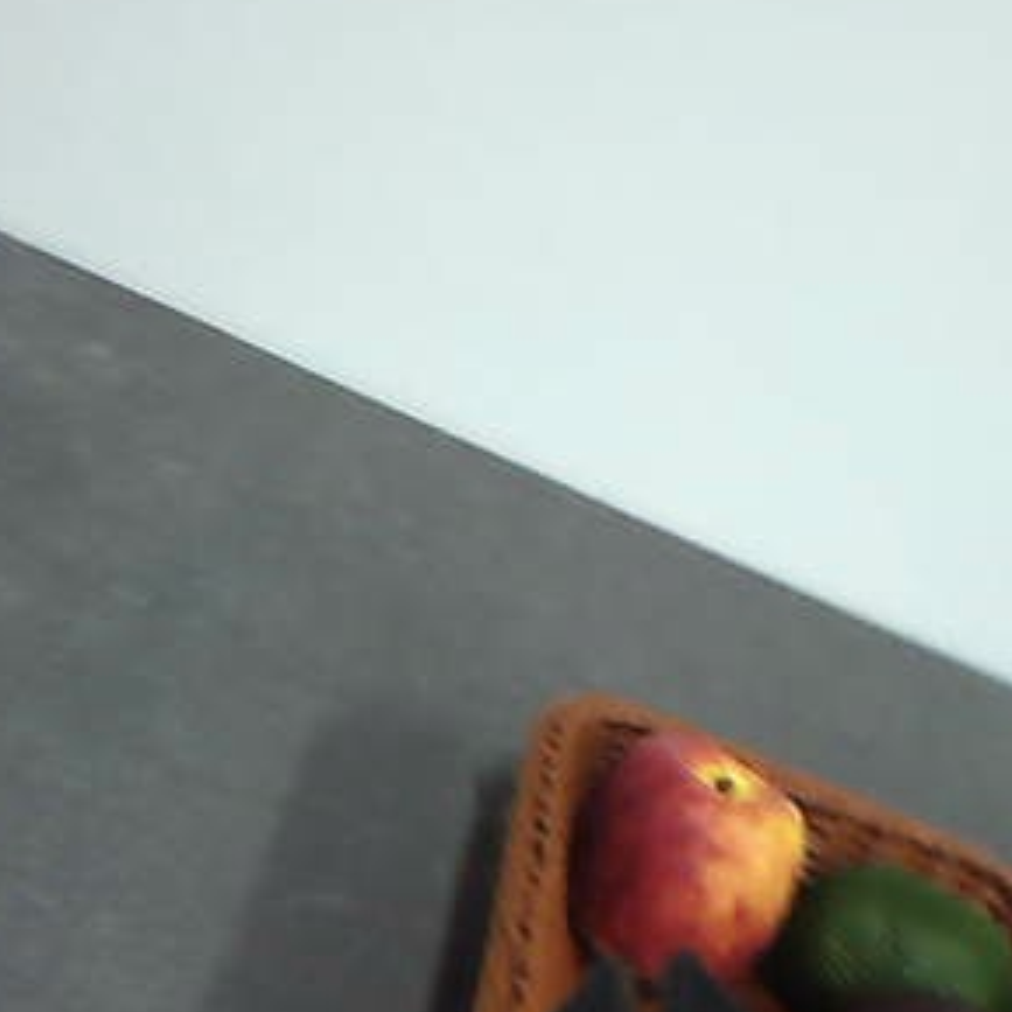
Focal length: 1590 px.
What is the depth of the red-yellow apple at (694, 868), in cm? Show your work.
True size ~ 6.8 cm
Endpoints: (592, 800), (779, 924)
Size in pixels = sqrt((779 - 592)**2 + (924 - 800)**2) = 224 px
Distance from the camera = focal length * true size / size in pixels = 1590 * 6.8 / 224 = 48.3 cm
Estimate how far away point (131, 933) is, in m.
0.43
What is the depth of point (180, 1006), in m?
0.42
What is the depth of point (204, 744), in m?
0.51
